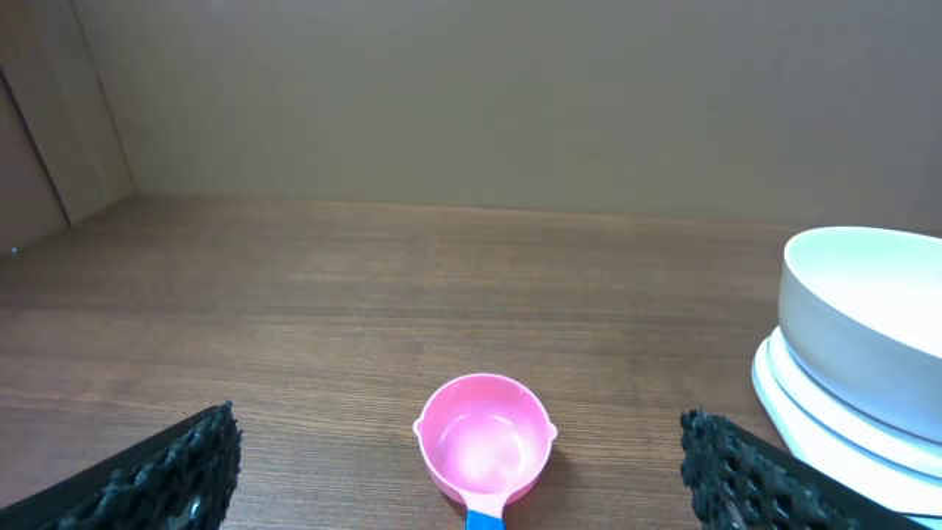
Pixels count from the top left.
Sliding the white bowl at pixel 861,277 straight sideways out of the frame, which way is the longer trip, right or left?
left
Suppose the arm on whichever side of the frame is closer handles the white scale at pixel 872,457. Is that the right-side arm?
yes
